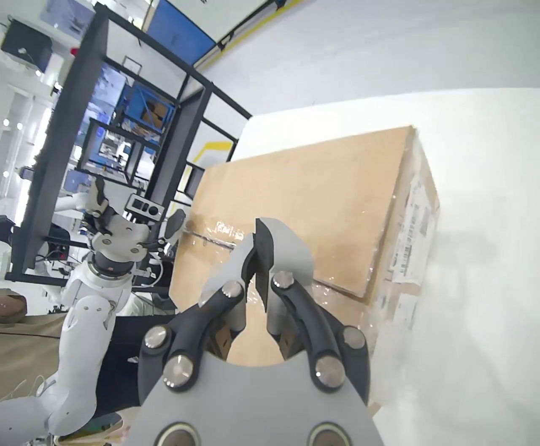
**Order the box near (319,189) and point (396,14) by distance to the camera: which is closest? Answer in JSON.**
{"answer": "box near (319,189)"}

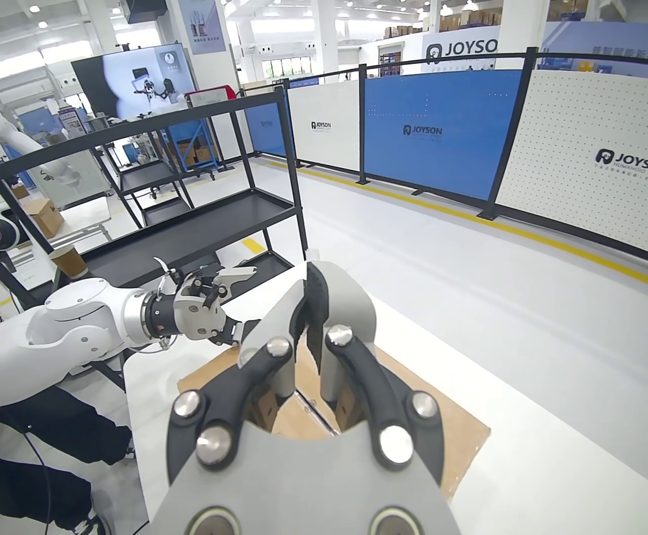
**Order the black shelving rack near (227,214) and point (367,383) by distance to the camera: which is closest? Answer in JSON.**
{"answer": "point (367,383)"}

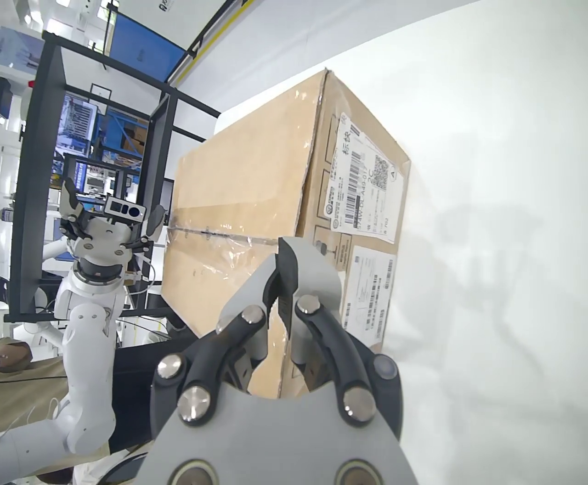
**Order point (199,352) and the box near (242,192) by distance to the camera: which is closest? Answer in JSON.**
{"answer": "point (199,352)"}

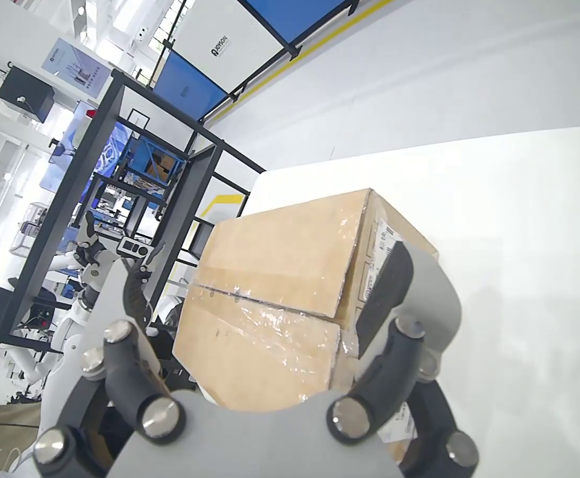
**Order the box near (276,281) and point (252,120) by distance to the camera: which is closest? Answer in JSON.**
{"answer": "box near (276,281)"}

